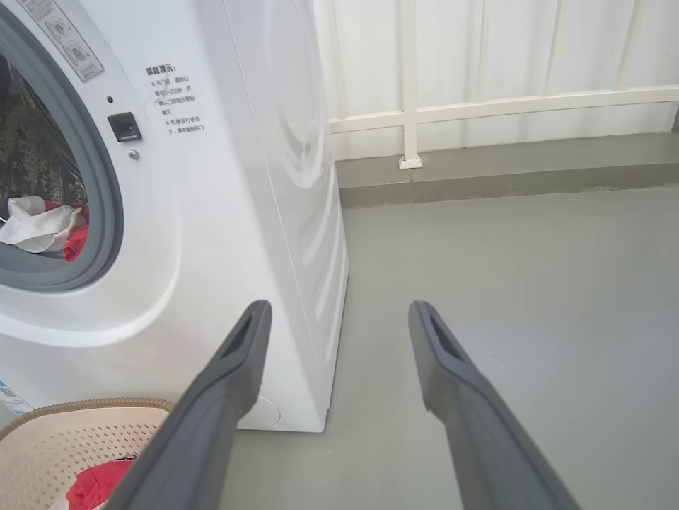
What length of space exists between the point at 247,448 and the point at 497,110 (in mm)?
946

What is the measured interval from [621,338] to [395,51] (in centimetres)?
77.3

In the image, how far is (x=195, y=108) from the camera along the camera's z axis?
0.228m

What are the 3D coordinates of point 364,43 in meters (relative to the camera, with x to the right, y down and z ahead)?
(0.062, -0.526, 0.856)

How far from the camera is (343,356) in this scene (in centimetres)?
58.6

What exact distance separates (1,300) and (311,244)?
0.390 m

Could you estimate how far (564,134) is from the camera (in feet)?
3.334

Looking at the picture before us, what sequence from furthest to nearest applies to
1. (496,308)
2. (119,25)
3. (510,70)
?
1. (510,70)
2. (496,308)
3. (119,25)

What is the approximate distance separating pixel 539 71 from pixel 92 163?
3.321ft

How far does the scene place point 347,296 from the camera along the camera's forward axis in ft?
2.314

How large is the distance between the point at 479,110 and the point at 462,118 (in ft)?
0.149

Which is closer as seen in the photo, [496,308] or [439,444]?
[439,444]

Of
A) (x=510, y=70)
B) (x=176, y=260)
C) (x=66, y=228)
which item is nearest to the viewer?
(x=176, y=260)

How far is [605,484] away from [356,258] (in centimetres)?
55.1

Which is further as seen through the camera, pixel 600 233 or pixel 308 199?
pixel 600 233

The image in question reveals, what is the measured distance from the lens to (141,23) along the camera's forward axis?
201mm

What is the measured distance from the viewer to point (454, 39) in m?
0.848

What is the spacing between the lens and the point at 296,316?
36.5 cm

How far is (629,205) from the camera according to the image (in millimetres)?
819

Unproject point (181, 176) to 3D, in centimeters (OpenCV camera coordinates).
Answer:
(-12.0, -6.0, 25.9)

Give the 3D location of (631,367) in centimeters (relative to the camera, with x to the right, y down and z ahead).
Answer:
(41.8, 16.2, 49.7)

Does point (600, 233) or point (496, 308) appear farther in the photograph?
point (600, 233)

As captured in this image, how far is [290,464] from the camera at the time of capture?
457mm
